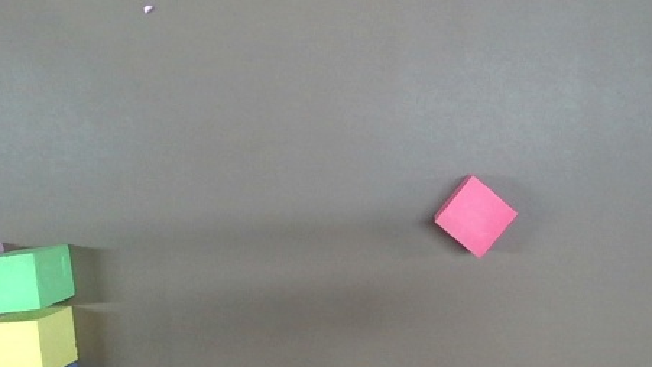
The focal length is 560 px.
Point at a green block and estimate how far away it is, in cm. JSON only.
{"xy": [25, 279], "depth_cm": 56.3}
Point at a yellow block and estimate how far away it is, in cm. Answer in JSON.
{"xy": [29, 344], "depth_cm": 57.3}
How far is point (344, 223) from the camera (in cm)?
61.9
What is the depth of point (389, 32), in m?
0.604
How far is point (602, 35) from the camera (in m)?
0.598
